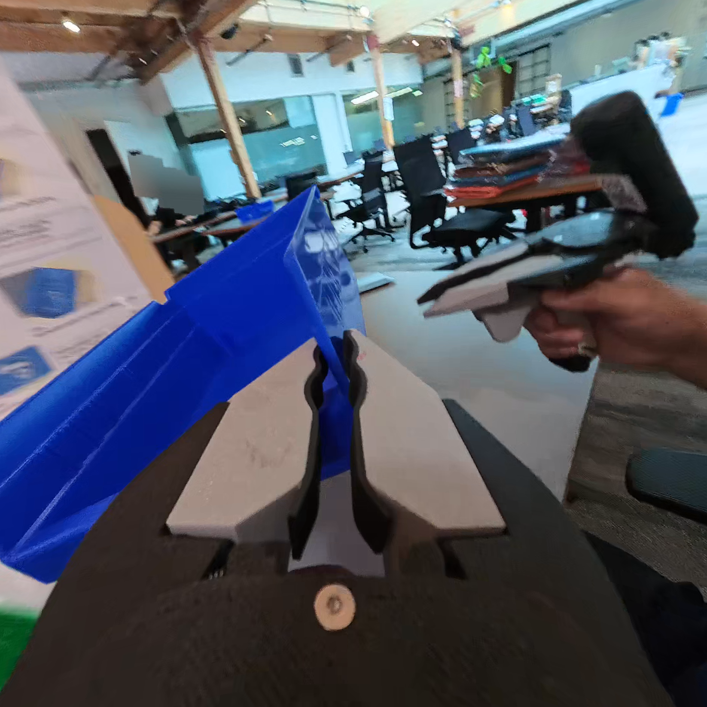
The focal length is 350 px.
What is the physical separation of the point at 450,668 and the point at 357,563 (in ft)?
0.945

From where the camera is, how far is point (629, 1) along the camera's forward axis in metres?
5.322

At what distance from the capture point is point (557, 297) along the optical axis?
0.870 ft

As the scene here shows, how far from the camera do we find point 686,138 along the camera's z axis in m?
4.770

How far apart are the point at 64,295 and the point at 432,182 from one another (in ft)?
7.940

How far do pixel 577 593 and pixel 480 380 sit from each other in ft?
1.435

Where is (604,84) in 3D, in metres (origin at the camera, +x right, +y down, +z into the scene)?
(1.883, -2.016, 2.768)

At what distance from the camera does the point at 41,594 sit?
1.077 feet

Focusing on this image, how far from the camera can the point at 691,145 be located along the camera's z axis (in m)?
4.576

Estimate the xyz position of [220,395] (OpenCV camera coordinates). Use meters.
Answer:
(-0.125, 0.040, 0.318)

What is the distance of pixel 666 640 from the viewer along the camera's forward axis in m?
0.318

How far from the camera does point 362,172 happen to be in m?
3.744

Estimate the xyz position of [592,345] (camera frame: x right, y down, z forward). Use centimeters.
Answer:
(20.3, -0.6, 30.5)

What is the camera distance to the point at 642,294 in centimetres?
26.0

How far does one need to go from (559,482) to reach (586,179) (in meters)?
1.618

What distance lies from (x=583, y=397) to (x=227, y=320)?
419 mm

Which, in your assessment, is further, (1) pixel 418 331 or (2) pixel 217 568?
(1) pixel 418 331

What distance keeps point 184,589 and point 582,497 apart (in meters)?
1.350

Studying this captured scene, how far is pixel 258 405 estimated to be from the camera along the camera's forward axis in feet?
0.300

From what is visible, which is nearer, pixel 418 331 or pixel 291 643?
pixel 291 643
